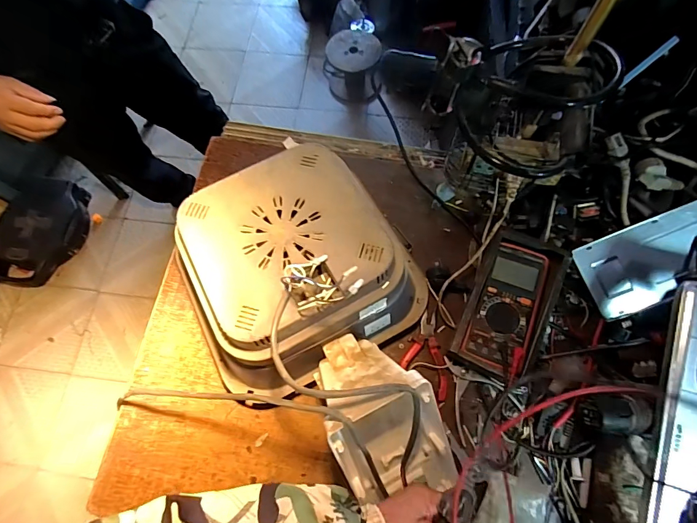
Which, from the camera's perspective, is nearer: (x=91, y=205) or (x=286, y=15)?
(x=91, y=205)

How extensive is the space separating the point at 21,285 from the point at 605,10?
64.65 inches

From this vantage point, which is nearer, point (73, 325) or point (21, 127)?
point (21, 127)

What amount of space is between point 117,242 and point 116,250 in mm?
27

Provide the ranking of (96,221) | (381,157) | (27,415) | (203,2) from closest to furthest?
(381,157) → (27,415) → (96,221) → (203,2)

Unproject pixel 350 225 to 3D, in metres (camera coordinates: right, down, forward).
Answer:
(0.003, -0.044, 0.484)

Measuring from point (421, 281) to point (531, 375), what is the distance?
20.1 cm

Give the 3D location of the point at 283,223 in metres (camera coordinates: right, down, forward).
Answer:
(-0.082, -0.049, 0.495)

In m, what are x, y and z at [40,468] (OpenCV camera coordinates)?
(-0.977, 0.655, 1.240)

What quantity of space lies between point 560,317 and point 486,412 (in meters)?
0.178

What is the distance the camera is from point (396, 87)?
1.619 meters

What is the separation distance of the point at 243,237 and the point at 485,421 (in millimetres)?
406

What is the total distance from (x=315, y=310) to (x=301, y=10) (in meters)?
1.778

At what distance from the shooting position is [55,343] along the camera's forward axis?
1.241 m

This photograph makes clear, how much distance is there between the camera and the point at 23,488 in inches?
47.90

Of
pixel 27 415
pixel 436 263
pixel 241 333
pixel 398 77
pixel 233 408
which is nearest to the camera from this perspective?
pixel 241 333

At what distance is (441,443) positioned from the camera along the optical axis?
17.96 inches

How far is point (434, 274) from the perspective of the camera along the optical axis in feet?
1.901

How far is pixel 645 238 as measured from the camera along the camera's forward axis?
0.529m

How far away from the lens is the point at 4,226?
1233 mm

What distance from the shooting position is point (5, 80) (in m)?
0.577

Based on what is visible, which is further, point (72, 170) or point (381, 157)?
point (72, 170)

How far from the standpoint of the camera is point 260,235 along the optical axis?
0.487 metres
